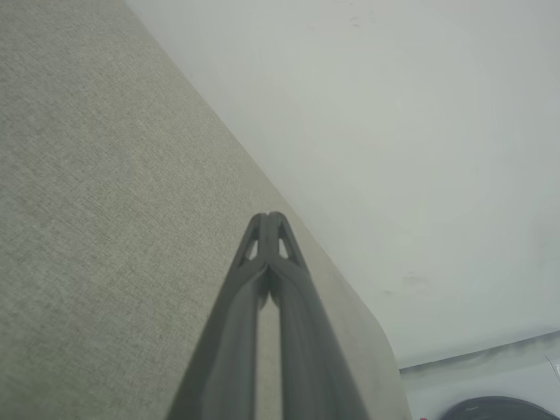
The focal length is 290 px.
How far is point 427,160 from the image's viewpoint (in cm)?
65.0

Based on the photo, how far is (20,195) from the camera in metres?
0.15

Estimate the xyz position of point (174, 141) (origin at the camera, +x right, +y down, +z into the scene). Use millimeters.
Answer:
(-106, -70, 286)

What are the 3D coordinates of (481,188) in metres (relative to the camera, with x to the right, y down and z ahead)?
(0.492, -0.052, 0.682)

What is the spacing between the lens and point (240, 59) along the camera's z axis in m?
0.55

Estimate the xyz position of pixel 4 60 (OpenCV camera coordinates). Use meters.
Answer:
(-0.177, -0.096, 0.172)

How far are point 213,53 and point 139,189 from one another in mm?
442

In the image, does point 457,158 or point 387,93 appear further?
point 457,158

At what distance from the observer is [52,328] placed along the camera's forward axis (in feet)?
0.47

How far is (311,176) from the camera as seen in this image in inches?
27.23

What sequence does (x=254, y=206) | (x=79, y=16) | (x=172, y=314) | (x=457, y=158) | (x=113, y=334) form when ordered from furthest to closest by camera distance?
(x=457, y=158) > (x=254, y=206) > (x=79, y=16) > (x=172, y=314) > (x=113, y=334)

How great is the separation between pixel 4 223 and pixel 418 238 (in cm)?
82.7

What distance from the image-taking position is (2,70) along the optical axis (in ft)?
0.55

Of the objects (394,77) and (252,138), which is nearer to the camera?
(394,77)

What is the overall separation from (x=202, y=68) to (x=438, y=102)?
0.49m

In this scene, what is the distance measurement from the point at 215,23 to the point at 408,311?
98.6 centimetres

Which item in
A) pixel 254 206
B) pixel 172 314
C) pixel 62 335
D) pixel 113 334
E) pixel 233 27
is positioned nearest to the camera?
pixel 62 335

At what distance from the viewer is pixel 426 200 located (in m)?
0.71

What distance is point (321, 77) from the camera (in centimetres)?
56.2

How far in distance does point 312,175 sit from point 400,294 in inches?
20.46

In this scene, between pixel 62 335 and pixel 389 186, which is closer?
pixel 62 335

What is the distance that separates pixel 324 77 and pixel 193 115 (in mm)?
324

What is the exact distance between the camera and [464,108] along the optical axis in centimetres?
57.9
